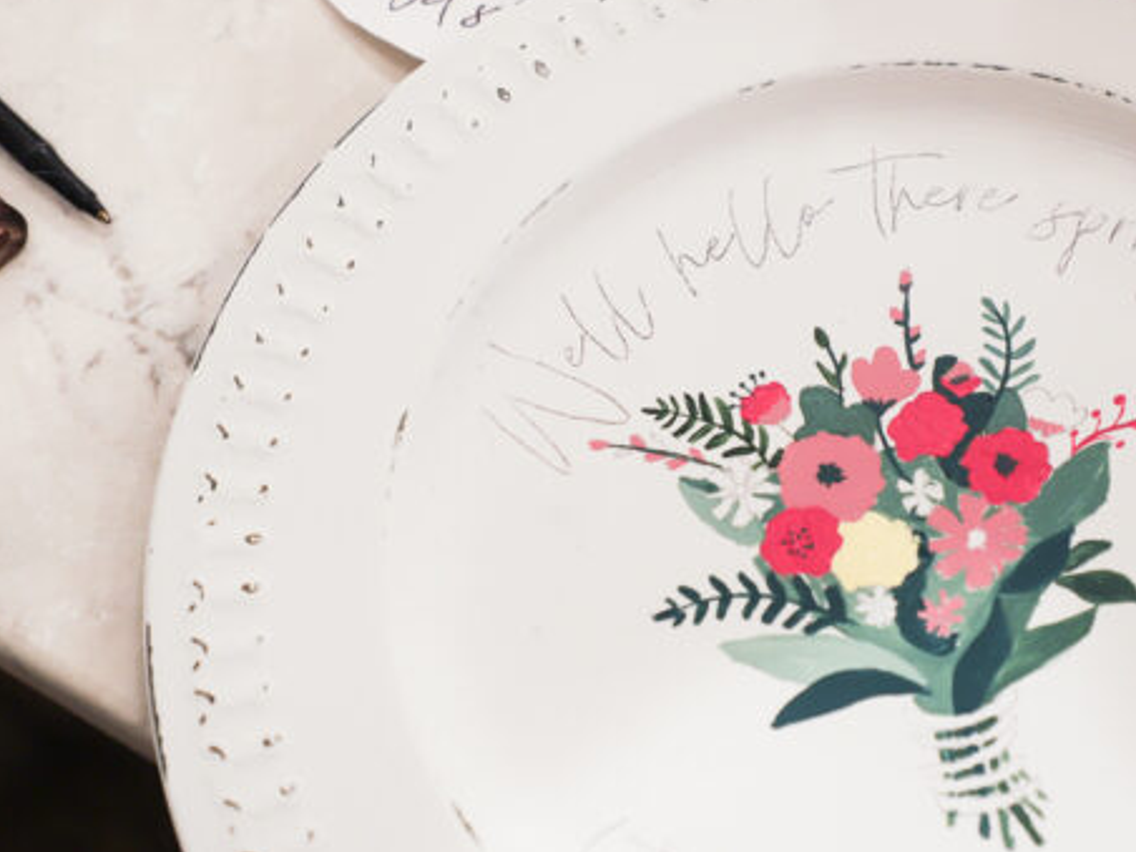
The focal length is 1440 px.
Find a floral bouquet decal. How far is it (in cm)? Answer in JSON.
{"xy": [901, 539], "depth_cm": 33.3}
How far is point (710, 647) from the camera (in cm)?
32.1
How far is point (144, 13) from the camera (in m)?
0.379
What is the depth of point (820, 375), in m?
0.343
